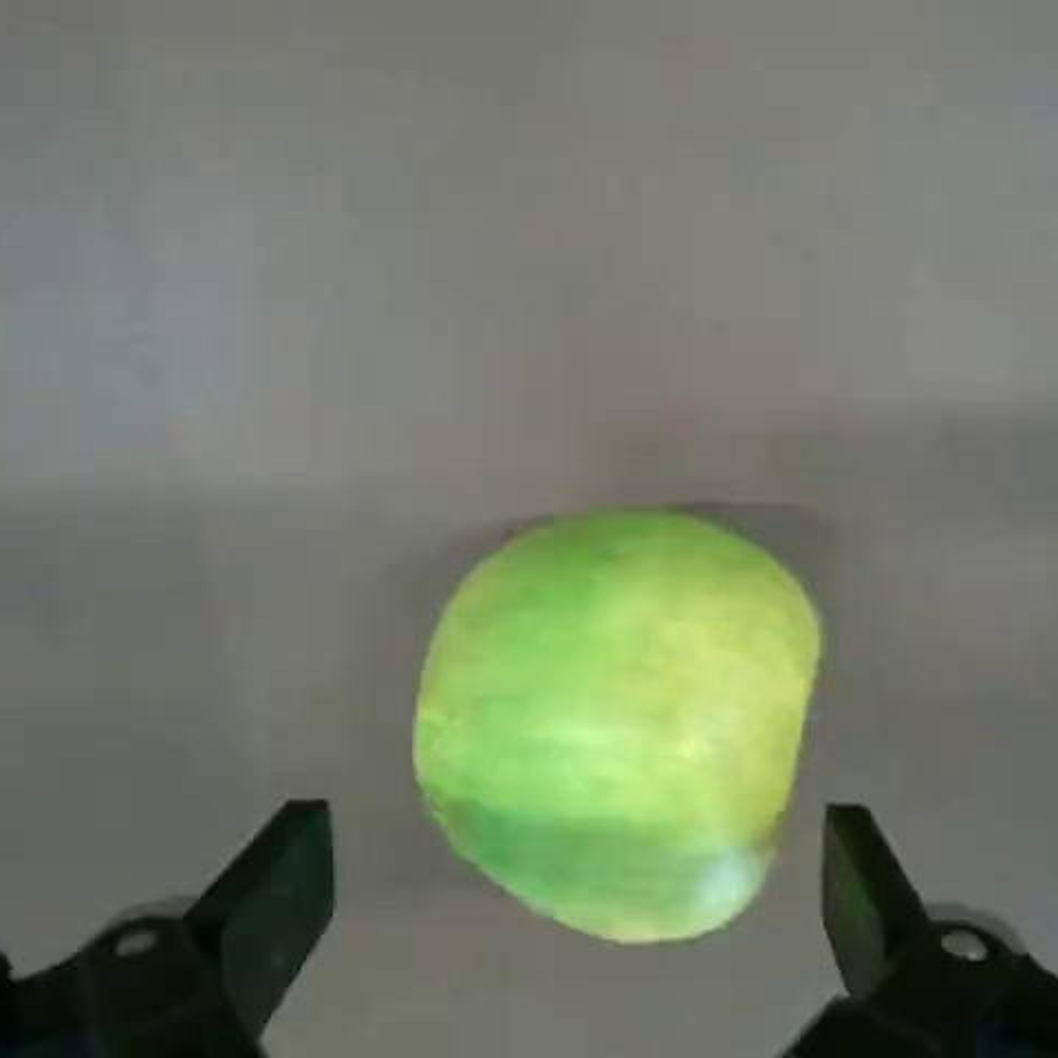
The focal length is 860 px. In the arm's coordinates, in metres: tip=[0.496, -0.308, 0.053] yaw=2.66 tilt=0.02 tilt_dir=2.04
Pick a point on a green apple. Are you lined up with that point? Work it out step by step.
Green apple: at (618, 724)
Going straight down, the gripper lands at: (582, 818)
Gap right in the picture: about 0.006 m
Gap up in the picture: about 0.025 m
Picture right, in the arm's axes = (cos(yaw), sin(yaw)) = (cos(2.66), sin(2.66)) = (-0.886, 0.463)
Picture up, in the arm's axes = (-sin(yaw), cos(yaw)) = (-0.463, -0.886)
Move = gap right * picture right + gap up * picture up = 0.006 * (-0.886, 0.463) + 0.025 * (-0.463, -0.886) = (-0.017, -0.019) m
Goal = tip + move = (0.496, -0.308) + (-0.017, -0.019) = (0.479, -0.327) m
Length of the move = sqrt((-0.017)^2 + (-0.019)^2) = 0.025 m
Lined up (within 0.02 m)? 0.025 >= 0.02, so no
